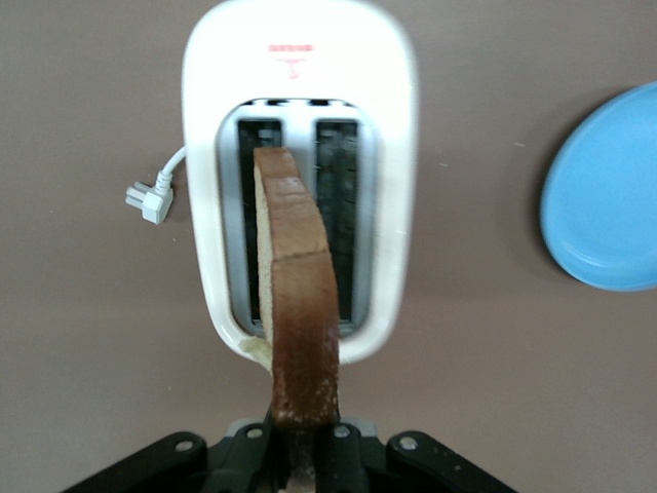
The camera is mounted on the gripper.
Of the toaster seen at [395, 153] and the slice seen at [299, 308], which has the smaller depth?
the slice
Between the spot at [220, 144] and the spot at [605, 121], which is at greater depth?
the spot at [605, 121]
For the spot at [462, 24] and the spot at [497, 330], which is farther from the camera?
the spot at [497, 330]
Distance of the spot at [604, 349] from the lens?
about 45.9 cm
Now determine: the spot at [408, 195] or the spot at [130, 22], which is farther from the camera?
the spot at [130, 22]
